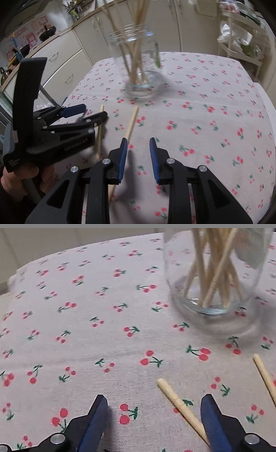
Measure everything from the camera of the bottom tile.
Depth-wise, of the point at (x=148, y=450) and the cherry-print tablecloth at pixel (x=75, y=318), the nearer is the point at (x=148, y=450).
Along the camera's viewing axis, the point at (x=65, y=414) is 12.8 centimetres out.
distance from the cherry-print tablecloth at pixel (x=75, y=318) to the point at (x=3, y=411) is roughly 10.4 centimetres
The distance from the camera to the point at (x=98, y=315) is 18.1 centimetres.
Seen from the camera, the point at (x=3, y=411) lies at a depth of 13.1 centimetres.
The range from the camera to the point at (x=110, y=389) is 13.7 centimetres.
